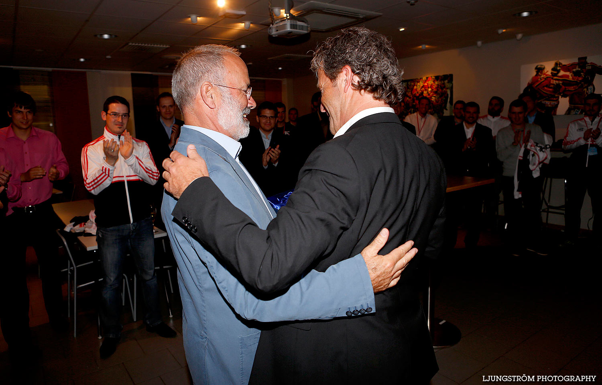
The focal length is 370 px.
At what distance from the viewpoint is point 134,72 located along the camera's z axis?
10.7 metres

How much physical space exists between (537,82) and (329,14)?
181 inches

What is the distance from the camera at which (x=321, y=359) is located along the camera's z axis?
1027 millimetres

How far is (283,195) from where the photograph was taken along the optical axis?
1694mm

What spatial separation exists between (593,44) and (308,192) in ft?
26.4

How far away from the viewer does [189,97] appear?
1.28 m

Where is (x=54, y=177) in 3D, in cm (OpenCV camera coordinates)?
(-217, -13, 323)

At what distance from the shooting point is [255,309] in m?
0.95

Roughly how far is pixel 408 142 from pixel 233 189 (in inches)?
21.0

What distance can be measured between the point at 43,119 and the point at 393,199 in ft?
37.0

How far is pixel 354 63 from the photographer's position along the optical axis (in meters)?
1.12

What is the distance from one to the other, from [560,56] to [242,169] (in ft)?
26.2

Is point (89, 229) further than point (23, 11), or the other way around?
point (23, 11)

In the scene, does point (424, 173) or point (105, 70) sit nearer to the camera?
point (424, 173)

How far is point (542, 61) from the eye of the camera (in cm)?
712

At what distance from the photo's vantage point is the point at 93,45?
7.16 metres

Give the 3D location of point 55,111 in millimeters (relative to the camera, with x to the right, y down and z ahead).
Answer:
(-6525, -2152, 9758)

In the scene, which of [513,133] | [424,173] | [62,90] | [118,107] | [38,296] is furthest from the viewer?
[62,90]

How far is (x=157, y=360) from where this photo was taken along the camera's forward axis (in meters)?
2.85

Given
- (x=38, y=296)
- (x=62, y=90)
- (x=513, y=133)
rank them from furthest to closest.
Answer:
1. (x=62, y=90)
2. (x=513, y=133)
3. (x=38, y=296)

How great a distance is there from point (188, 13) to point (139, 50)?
3.00 metres

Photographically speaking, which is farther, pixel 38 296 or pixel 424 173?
pixel 38 296

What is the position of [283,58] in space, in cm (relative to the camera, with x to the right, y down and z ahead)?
(-44, -335, 919)
